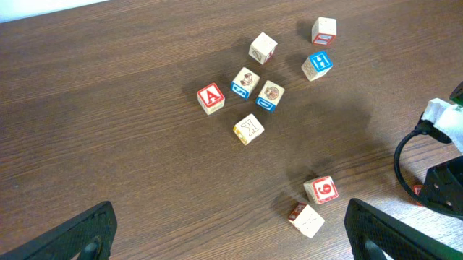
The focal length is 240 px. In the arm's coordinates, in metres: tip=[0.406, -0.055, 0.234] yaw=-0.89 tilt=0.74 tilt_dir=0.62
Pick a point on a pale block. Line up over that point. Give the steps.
Pale block: pixel (248, 129)
Spot straight below the gripper: (221, 202)
Offset right in the picture ≈ 0.035 m
Offset up in the picture ≈ 0.099 m
Picture right, in the arm's axes = (cos(yaw), sin(yaw)) = (cos(-0.89), sin(-0.89)) = (0.629, -0.777)
Picture up, in the arm's axes = (-sin(yaw), cos(yaw)) = (0.777, 0.629)
Move = offset right · picture right + offset up · picture up = 0.035 · (0.629, -0.777) + 0.099 · (0.777, 0.629) = (0.099, 0.035) m
New position = tip + move = (0.406, -0.055) + (0.099, 0.035) = (0.505, -0.020) m
Distance to move = √(0.099² + 0.035²) = 0.105 m
Lined up before moving (within 0.02 m)? 0.105 ≥ 0.02, so no
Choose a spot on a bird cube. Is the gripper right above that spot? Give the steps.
Bird cube: pixel (264, 44)
Spot straight below the gripper: (221, 202)
Offset right in the picture ≈ 0.061 m
Offset up in the picture ≈ 0.239 m
Picture right, in the arm's axes = (cos(yaw), sin(yaw)) = (cos(-0.89), sin(-0.89)) = (0.629, -0.777)
Picture up, in the arm's axes = (-sin(yaw), cos(yaw)) = (0.777, 0.629)
Move = offset right · picture right + offset up · picture up = 0.061 · (0.629, -0.777) + 0.239 · (0.777, 0.629) = (0.224, 0.103) m
New position = tip + move = (0.406, -0.055) + (0.224, 0.103) = (0.630, 0.048) m
Distance to move = √(0.224² + 0.103²) = 0.247 m
Lined up (within 0.02 m)? 0.247 ≥ 0.02, so no
